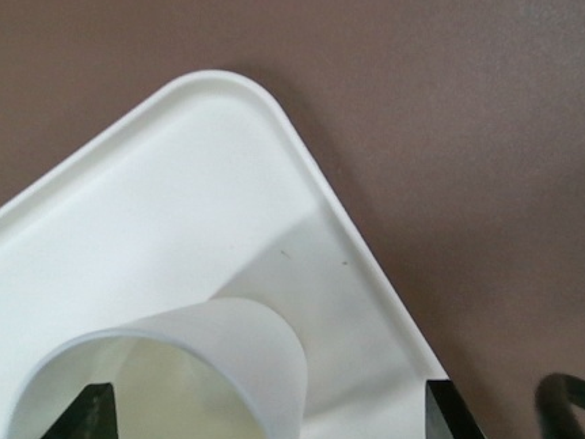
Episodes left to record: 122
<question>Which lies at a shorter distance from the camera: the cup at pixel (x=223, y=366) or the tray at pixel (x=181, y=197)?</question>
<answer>The cup</answer>
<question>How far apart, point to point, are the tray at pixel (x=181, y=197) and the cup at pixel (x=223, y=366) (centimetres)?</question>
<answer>8.9 centimeters</answer>
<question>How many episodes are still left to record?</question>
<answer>There are 122 episodes left to record.</answer>
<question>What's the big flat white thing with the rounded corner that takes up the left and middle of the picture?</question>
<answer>A white tray</answer>
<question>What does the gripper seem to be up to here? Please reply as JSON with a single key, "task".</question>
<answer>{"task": "picking up or placing a white cylindrical object"}</answer>
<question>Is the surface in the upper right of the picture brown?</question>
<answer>Yes, it's brown.</answer>
